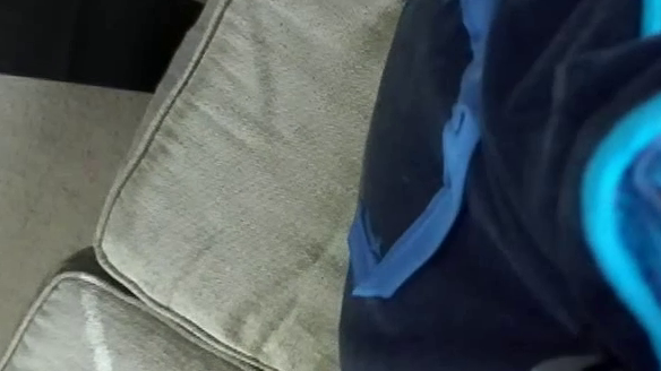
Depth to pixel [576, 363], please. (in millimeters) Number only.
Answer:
127
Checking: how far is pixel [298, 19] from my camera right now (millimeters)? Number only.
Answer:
727
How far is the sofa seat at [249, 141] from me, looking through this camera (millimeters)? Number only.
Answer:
746
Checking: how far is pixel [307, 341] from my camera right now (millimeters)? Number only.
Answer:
740
